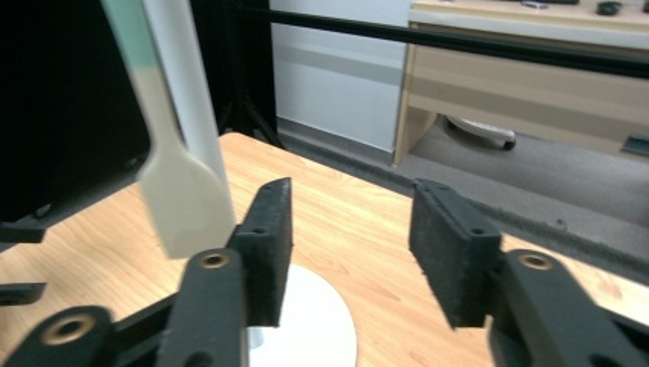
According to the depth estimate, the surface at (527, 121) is 1.26 m from the camera.
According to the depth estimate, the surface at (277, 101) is 1.92 m from the camera.
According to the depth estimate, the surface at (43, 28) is 1.16 m from the camera.
